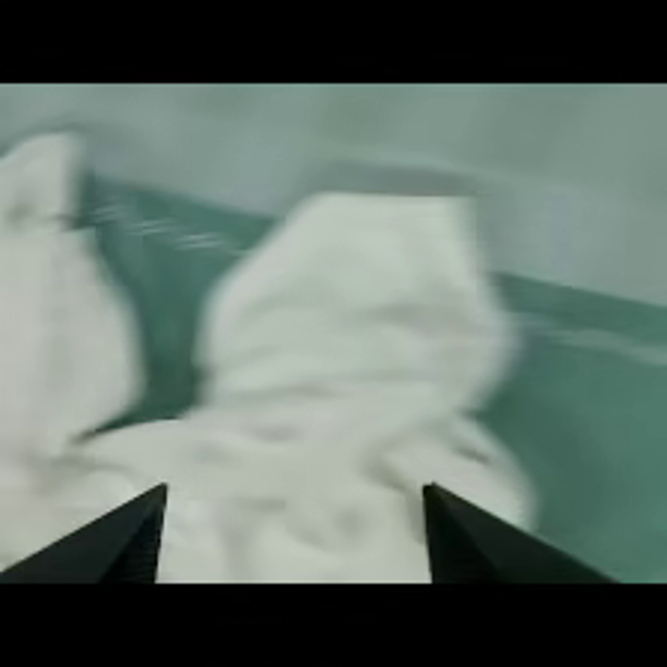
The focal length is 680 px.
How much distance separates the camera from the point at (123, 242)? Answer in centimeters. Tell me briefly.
The camera is 38.9 centimetres from the point at (123, 242).
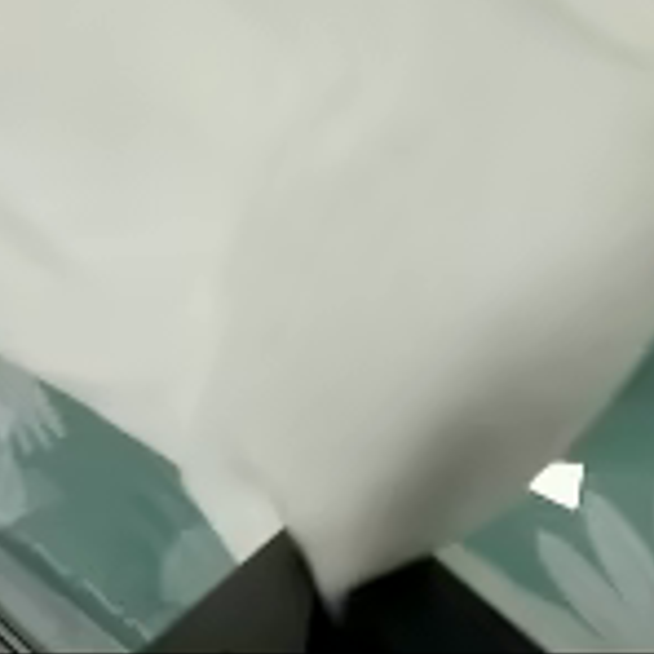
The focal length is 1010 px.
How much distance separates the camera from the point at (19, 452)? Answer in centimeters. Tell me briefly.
The camera is 47.2 centimetres from the point at (19, 452).
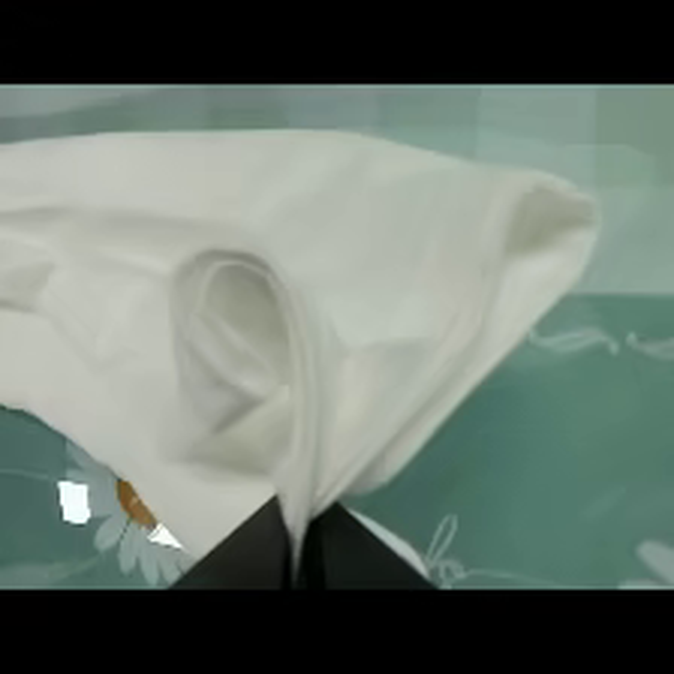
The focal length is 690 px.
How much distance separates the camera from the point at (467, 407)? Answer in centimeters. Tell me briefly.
The camera is 29.5 centimetres from the point at (467, 407).
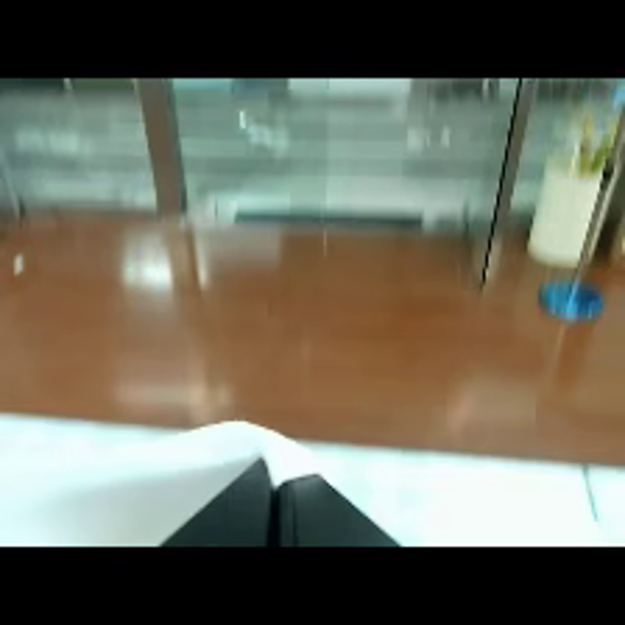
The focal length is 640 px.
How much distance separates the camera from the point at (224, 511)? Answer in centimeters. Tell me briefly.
The camera is 14.8 centimetres from the point at (224, 511).
